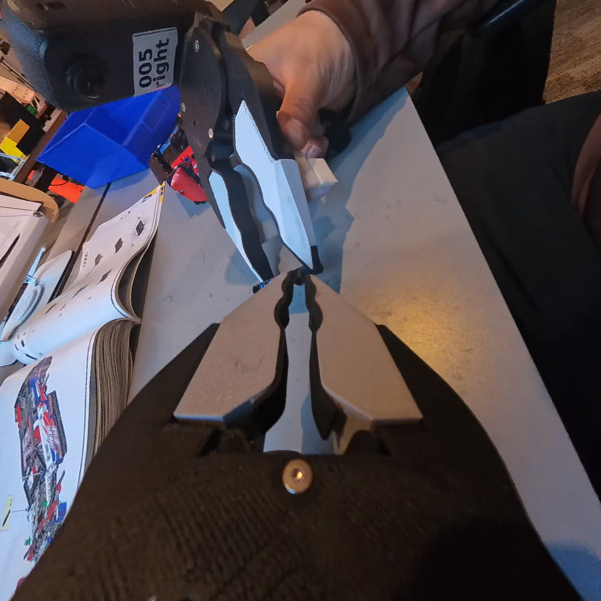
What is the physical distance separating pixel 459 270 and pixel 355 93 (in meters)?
0.172

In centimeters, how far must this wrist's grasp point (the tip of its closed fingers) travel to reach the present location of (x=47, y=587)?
13.4

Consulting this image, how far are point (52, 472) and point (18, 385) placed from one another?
123 mm

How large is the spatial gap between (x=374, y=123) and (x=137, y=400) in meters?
0.270

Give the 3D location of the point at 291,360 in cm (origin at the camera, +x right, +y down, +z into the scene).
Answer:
(-0.6, 4.1, 17.2)

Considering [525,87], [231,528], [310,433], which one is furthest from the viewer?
[525,87]

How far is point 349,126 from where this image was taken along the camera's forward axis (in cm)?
24.3

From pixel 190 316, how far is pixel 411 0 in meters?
0.304

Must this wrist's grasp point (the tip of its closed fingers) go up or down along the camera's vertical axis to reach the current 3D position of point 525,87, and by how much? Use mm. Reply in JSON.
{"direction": "up", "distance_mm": 554}

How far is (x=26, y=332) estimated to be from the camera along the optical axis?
12.45 inches

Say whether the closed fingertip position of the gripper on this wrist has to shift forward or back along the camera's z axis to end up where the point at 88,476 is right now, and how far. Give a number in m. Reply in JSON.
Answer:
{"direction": "back", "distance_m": 0.099}

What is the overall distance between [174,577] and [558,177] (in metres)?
0.330

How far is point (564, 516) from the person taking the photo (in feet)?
0.304

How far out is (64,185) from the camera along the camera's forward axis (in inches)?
89.97

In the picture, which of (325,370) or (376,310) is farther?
(376,310)

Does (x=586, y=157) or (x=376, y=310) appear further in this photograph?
(x=586, y=157)

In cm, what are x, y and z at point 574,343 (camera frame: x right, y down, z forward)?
(19.6, 3.1, 18.1)

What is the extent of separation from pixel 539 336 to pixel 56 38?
0.342 meters

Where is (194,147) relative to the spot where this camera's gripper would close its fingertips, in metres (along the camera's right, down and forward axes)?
(-0.081, -0.103, 0.042)

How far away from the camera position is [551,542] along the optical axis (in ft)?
0.301

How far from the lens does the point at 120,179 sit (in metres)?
0.548

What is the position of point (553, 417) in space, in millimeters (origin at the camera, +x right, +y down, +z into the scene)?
(104, 48, 104)

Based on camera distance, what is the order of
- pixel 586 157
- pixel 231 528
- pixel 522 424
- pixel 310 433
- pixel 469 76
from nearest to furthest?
pixel 231 528, pixel 522 424, pixel 310 433, pixel 586 157, pixel 469 76

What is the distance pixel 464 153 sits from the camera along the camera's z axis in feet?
0.866

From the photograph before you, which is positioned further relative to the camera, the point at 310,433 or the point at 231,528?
the point at 310,433

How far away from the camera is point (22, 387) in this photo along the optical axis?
0.270 meters

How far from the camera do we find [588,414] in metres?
0.166
